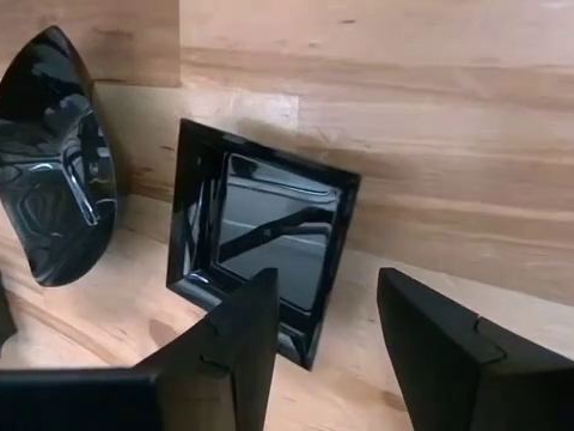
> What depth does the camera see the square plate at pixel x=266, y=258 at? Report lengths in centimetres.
12.9 centimeters
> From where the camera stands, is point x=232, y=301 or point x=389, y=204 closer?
Point x=232, y=301
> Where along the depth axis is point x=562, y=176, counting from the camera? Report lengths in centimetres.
8.7 centimeters
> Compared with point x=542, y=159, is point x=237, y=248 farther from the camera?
Yep
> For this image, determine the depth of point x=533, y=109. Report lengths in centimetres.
8.7 centimeters
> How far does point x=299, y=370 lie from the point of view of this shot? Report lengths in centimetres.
14.1 centimeters
